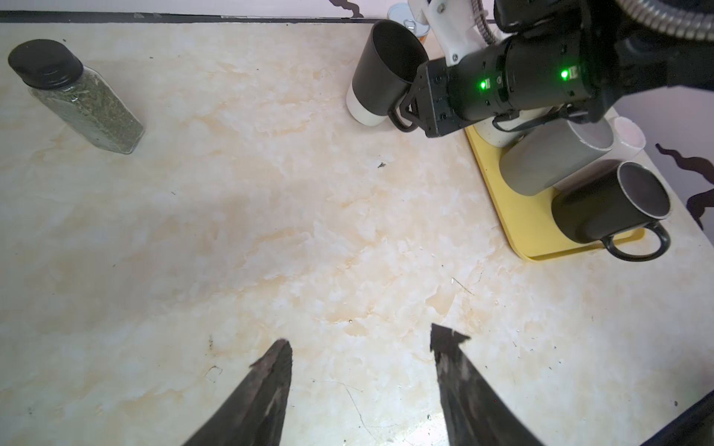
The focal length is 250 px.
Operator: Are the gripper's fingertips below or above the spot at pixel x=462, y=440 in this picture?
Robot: above
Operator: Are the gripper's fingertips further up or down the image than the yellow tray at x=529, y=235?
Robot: down
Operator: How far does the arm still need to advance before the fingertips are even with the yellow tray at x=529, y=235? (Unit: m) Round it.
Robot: around 0.26 meters
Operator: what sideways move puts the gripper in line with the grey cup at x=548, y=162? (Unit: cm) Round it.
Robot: right 26 centimeters
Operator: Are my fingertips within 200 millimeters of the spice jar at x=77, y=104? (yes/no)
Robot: no
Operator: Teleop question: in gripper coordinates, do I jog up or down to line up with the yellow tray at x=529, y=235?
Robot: down
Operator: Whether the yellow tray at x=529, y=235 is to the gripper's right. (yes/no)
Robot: yes
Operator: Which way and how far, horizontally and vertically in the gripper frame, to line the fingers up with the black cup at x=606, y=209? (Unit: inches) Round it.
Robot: right 13 inches / down 2 inches
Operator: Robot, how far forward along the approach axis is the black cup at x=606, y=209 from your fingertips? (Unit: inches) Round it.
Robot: around 9 inches
